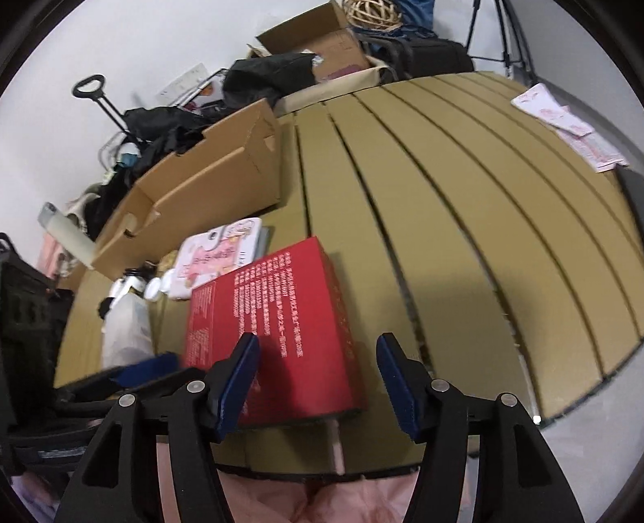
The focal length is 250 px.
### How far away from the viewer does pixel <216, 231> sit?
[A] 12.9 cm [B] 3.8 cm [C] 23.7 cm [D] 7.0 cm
[C]

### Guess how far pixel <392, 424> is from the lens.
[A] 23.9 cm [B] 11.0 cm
[B]

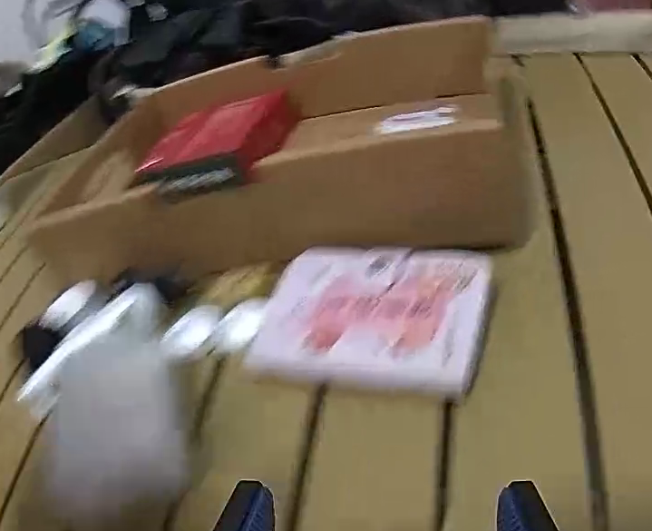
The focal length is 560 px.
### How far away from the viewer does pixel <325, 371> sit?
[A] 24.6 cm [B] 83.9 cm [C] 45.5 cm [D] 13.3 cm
[A]

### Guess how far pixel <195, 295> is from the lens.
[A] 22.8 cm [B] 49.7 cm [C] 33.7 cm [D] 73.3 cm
[C]

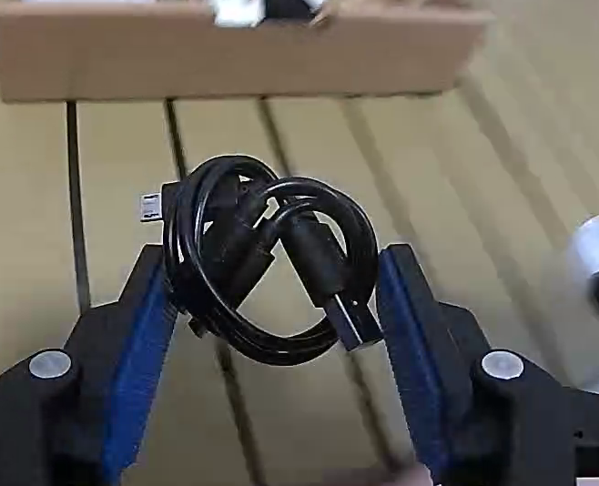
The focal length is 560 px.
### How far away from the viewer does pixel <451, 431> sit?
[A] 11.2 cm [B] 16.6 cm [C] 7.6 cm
[C]

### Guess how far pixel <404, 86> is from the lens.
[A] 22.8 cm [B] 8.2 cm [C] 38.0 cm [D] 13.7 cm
[C]

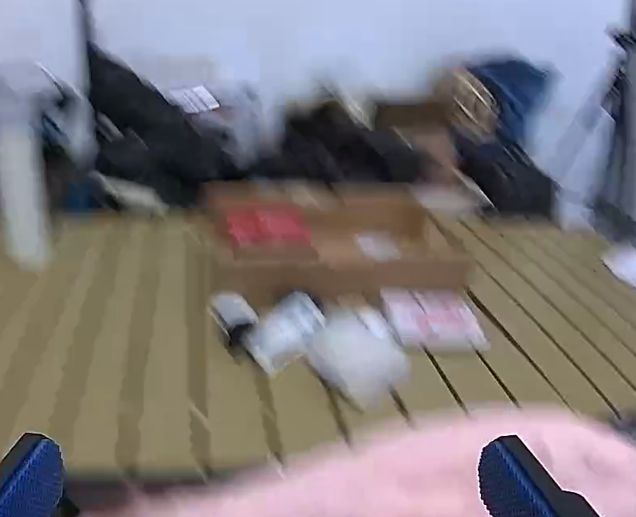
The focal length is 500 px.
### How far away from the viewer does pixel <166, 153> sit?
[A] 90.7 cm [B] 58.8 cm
[A]

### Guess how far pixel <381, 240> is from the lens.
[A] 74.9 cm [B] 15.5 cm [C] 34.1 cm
[A]

